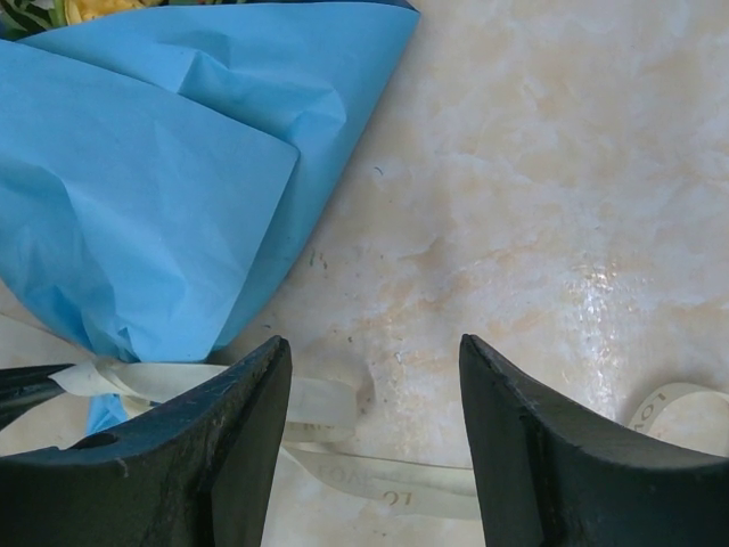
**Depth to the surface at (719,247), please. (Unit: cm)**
24.4 cm

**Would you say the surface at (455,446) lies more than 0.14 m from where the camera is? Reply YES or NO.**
YES

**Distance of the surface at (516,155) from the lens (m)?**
0.266 m

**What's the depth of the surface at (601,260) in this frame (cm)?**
25.8 cm

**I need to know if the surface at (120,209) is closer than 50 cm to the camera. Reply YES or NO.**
YES

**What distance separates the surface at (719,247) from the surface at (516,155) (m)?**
0.114 m

